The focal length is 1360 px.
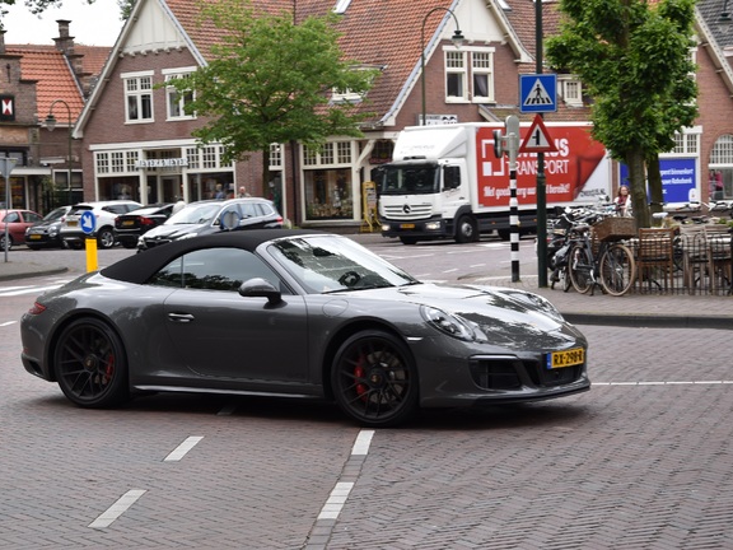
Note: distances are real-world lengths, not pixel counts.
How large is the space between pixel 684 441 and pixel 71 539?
13.0 feet

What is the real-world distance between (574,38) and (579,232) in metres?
3.52

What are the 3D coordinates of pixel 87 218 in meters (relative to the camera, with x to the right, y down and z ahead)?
(-6.23, -1.26, 30.32)

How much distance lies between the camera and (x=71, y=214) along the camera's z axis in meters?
46.0

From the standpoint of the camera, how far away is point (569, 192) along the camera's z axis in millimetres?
44600

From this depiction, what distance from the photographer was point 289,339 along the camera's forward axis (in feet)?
31.7

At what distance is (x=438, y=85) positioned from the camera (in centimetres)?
5380

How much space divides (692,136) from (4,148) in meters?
30.9

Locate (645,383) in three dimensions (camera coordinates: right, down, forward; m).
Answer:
(2.31, 0.90, 11.21)

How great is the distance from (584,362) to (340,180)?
4458cm

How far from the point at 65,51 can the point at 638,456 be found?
233ft

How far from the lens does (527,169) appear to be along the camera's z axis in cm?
4329

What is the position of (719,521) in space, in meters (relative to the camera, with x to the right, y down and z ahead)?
(1.66, 1.16, 6.40)

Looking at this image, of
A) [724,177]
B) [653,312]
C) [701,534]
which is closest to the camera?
[701,534]

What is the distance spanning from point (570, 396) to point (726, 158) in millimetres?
52227

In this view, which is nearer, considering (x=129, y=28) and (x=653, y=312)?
(x=653, y=312)

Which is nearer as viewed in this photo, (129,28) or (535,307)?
(535,307)

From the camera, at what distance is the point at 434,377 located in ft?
29.8

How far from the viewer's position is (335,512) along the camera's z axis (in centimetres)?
684

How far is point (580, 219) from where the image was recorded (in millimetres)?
23596

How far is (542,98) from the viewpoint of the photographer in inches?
816

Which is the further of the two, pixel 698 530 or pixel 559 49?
pixel 559 49

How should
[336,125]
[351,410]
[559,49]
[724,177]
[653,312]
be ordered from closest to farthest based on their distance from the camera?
[351,410] < [653,312] < [559,49] < [336,125] < [724,177]
